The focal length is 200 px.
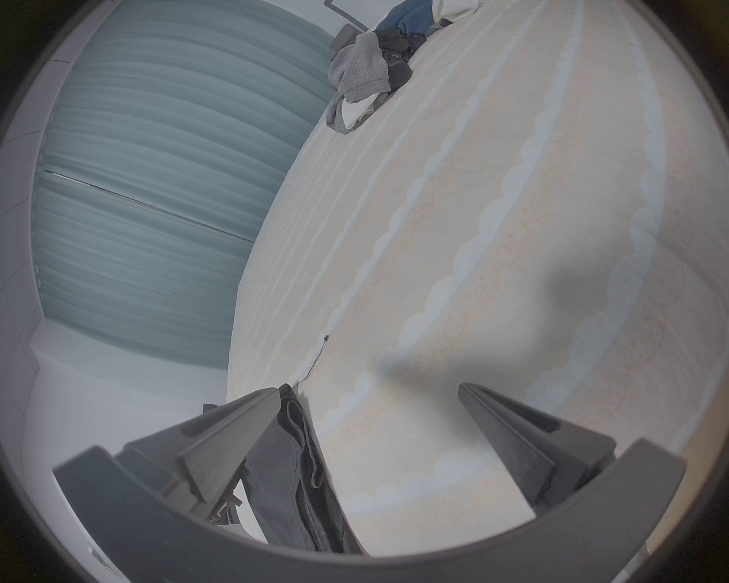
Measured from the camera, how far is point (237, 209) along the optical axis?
123.8cm

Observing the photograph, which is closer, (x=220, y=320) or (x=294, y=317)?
(x=294, y=317)

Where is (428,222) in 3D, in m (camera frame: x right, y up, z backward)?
(0.047, 0.051, -0.136)

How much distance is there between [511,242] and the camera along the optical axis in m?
0.088

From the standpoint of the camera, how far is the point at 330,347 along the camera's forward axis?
7.36 inches

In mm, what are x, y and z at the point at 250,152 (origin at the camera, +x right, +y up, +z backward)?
(-786, 962, -1059)

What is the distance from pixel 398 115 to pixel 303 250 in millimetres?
252

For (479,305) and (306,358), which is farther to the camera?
(306,358)

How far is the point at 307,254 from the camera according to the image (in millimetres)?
300

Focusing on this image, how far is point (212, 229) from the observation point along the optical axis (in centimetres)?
122.2

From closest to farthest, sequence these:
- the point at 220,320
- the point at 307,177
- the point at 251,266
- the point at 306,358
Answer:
the point at 306,358
the point at 307,177
the point at 251,266
the point at 220,320

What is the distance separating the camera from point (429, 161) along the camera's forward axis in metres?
0.148

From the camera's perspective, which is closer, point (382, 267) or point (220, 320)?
point (382, 267)

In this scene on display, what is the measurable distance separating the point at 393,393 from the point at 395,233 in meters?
0.123

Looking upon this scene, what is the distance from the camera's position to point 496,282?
0.090 m

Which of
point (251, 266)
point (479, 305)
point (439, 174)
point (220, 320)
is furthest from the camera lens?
point (220, 320)

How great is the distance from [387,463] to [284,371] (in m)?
0.203

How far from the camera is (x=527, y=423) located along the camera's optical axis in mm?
45

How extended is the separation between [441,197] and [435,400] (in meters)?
0.136

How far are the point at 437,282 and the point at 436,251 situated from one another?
0.071 feet

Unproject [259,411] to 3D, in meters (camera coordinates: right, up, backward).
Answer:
(-0.046, -0.053, -0.072)

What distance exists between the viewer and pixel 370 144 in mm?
246

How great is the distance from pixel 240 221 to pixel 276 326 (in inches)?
54.33
